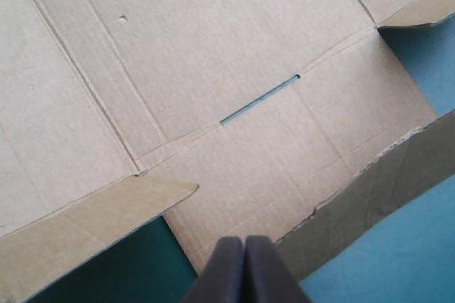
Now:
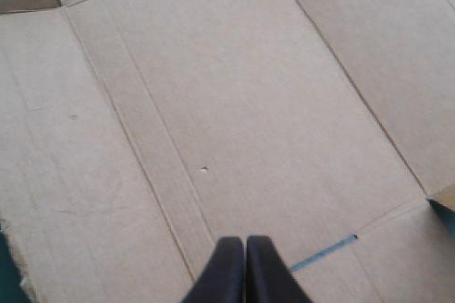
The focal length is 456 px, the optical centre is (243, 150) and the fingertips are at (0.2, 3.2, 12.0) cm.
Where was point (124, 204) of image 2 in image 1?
[30, 63]
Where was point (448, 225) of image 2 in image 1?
[399, 54]
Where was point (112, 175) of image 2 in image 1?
[12, 32]
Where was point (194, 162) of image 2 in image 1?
[110, 10]
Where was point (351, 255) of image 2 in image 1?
[294, 95]
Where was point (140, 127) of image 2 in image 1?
out of view
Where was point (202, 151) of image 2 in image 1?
out of view
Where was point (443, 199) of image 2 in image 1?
[392, 21]
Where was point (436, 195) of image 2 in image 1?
[385, 21]
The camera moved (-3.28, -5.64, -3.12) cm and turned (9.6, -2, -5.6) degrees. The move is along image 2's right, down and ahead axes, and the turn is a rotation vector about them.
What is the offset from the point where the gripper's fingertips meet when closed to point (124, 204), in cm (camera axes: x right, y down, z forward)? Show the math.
Same point in image 1: (30, 63)
Lens distortion: small
Corrected for the turn = (30, 63) rotated by (-9.6, 2, 5.6) degrees = (59, 122)
Parallax in y = 122 − 204 = -82 px
Pixels from centre = 122 − 150 = -28 px
Depth = (focal length × move down − pixels from centre × move ahead) / parallax = (456 × (-5.64) − (-28) × (-3.12)) / (-82) = (-2571.84 − 87.36) / (-82) = -2659.2 / (-82) = 32.4 cm
Right of the camera = (x − centre x) × depth / focal length = (124 − 243) × 32.4 / 456 = -8.5 cm
Down from the camera = (y − centre y) × depth / focal length = (204 − 150) × 32.4 / 456 = 3.8 cm
Offset = (right, down, depth) − fingertips = (-8.5, 3.8, 32.4) − (0.2, 3.2, 12.0) = (-8.7, 0.6, 20.4) cm
Would the fingertips close on that exact spot? no
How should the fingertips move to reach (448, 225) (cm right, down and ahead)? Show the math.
Same point in image 1: (399, 54)
Lens distortion: small
Corrected for the turn = (399, 54) rotated by (-9.6, 2, 5.6) degrees = (419, 147)
Parallax in y = 147 − 225 = -78 px
Pixels from centre = 147 − 150 = -3 px
Depth = (focal length × move down − pixels from centre × move ahead) / parallax = (456 × (-5.64) − (-3) × (-3.12)) / (-78) = (-2571.84 − 9.36) / (-78) = -2581.2 / (-78) = 33.1 cm
Right of the camera = (x − centre x) × depth / focal length = (448 − 243) × 33.1 / 456 = 14.9 cm
Down from the camera = (y − centre y) × depth / focal length = (225 − 150) × 33.1 / 456 = 5.4 cm
Offset = (right, down, depth) − fingertips = (14.9, 5.4, 33.1) − (0.2, 3.2, 12.0) = (14.7, 2.2, 21.1) cm
Would the fingertips close on that exact spot? no
